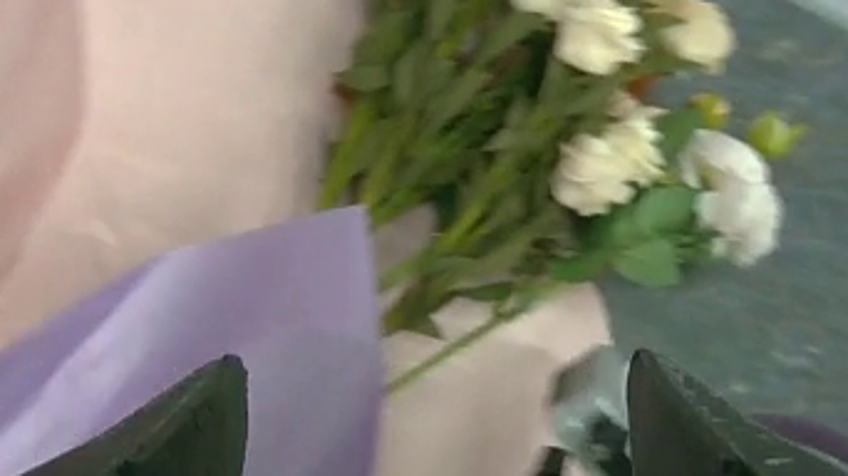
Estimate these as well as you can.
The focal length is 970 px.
> Is the lilac paper at pixel [152, 335] to the left of the fingers?
Yes
> Would advancing the gripper 10 cm along its pointing direction carry the fingertips beyond the point level with the lilac paper at pixel [152, 335]?
No
